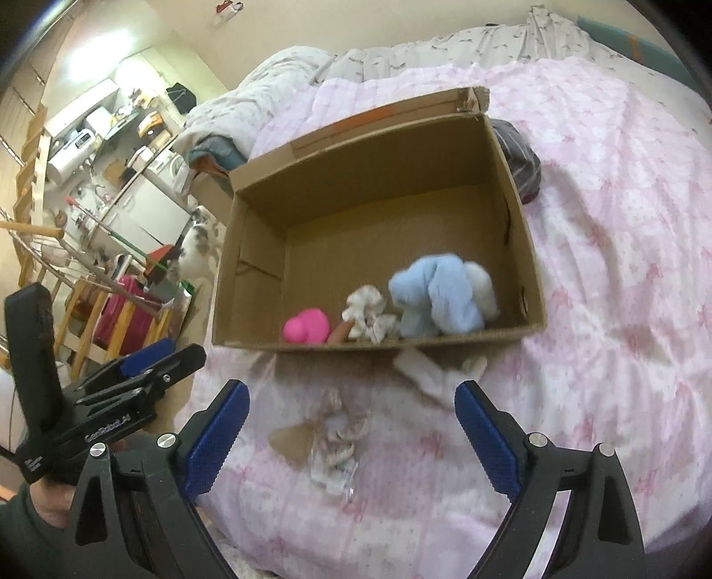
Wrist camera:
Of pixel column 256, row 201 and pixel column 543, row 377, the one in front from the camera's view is pixel column 543, row 377.
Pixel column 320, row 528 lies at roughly 185 millimeters from the camera.
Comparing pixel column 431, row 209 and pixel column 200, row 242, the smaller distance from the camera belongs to pixel column 431, row 209.
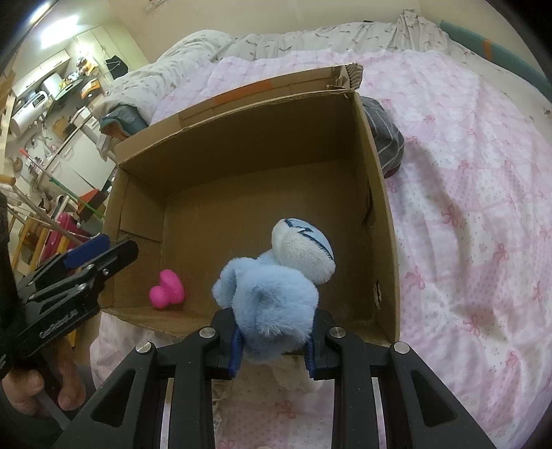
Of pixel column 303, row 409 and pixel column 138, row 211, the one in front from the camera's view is pixel column 303, row 409.
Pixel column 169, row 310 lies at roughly 231 millimeters from the camera.
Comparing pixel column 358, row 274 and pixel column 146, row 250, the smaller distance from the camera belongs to pixel column 358, row 274.
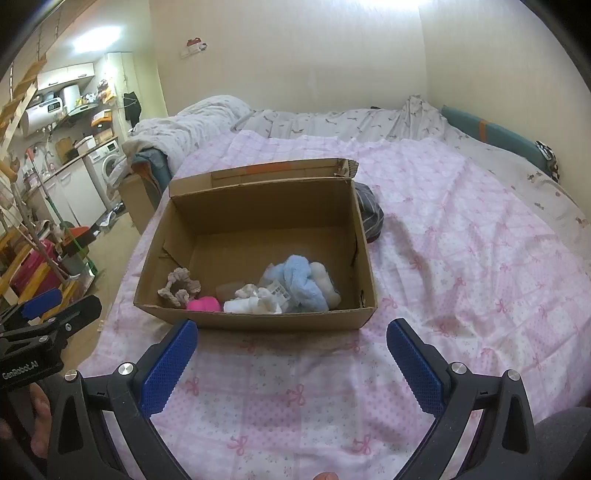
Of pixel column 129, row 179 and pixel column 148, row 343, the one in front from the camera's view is pixel column 148, row 343.
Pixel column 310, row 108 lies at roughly 1431 millimeters from the camera.
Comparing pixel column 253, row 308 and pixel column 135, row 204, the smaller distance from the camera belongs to pixel column 253, row 308.
